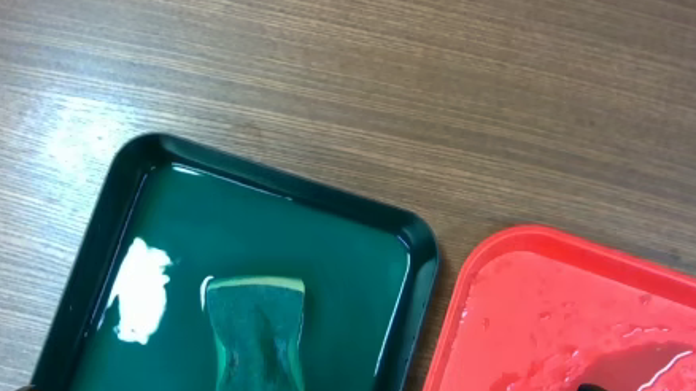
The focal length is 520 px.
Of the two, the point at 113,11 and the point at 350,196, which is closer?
the point at 350,196

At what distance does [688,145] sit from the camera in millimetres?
357

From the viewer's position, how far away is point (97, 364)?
0.943 feet

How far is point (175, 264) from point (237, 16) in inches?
6.63

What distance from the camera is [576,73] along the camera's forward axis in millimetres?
360

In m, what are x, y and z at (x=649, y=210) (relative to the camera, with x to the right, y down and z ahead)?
(0.194, 0.010, 0.345)

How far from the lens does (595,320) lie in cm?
32.3

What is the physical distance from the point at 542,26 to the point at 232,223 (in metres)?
0.246

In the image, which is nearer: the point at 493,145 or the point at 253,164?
the point at 253,164

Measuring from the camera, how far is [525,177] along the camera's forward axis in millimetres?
342

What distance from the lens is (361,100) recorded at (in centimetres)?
34.2

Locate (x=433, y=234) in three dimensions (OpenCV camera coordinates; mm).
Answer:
(51, 24, 314)

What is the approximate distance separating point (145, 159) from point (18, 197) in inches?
3.48

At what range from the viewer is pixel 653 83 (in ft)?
1.195

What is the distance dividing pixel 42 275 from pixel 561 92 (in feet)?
1.154

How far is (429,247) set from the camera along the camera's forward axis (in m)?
0.316

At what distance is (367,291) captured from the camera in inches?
12.26

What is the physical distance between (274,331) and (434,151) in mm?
153

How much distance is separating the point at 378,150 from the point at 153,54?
0.160 metres

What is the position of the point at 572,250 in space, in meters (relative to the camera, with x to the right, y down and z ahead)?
(0.136, 0.034, 0.321)

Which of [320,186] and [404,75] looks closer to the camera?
[320,186]
